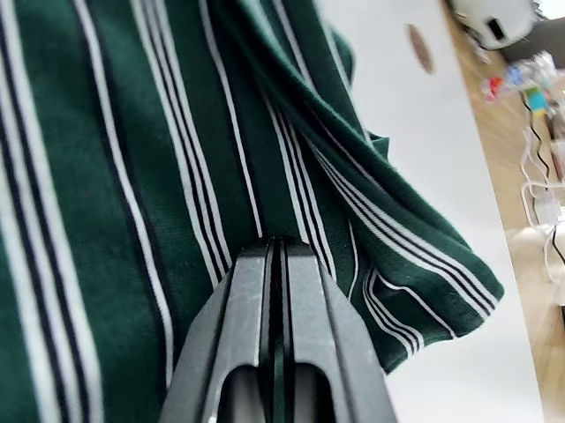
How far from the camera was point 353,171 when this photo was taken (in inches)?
4.10

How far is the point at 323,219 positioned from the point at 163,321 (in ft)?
0.220

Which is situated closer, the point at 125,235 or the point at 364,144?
the point at 125,235

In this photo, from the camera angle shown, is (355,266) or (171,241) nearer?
(171,241)

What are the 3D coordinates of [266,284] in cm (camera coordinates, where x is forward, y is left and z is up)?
(7.1, 0.4, -1.5)

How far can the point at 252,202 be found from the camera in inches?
3.91

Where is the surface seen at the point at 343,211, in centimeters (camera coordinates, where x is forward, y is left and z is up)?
(11.3, -2.6, 0.6)

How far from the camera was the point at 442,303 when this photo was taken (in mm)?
108

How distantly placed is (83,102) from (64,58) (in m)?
0.013

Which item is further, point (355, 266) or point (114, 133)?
point (355, 266)

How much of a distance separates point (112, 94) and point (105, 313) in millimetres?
59

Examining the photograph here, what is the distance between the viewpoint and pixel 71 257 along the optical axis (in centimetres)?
6.3

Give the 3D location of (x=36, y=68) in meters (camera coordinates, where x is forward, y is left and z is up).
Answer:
(0.065, 0.061, 0.039)

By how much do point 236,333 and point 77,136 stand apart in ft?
0.209

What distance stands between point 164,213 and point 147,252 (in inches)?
0.50

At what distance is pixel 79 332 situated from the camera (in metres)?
0.062

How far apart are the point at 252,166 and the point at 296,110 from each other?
0.027m

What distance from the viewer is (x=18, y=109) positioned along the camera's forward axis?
62 millimetres

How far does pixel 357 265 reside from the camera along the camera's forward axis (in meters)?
0.115

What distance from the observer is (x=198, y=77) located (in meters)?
0.093

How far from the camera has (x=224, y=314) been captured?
62 mm
